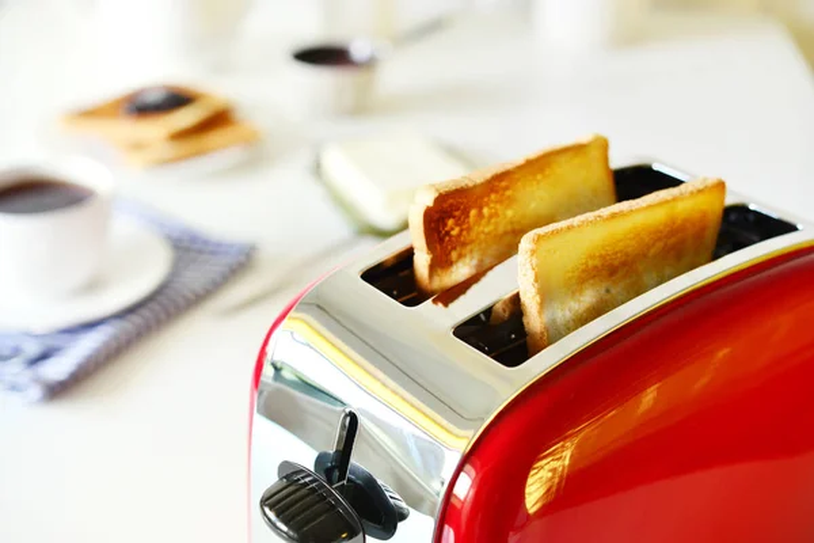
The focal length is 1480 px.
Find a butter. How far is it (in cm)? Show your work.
Pixel: (384, 175)
Edge pixels: (323, 181), (470, 167)
Span in pixels = √((470 − 323)² + (181 − 167)²) = 148 px
Physical span ≈ 8.4 cm
Distance = focal length × physical span / span in pixels = 1480 × 8.4 / 148 = 84.0 cm
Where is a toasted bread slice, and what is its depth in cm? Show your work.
Pixel: (613, 255)
Edge pixels: (521, 304), (725, 193)
Span in pixels = √((725 − 521)² + (304 − 193)²) = 232 px
Physical span ≈ 8.5 cm
Distance = focal length × physical span / span in pixels = 1480 × 8.5 / 232 = 54.2 cm
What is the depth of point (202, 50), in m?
1.059
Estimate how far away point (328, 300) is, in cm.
52.4
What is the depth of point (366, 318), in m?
0.513
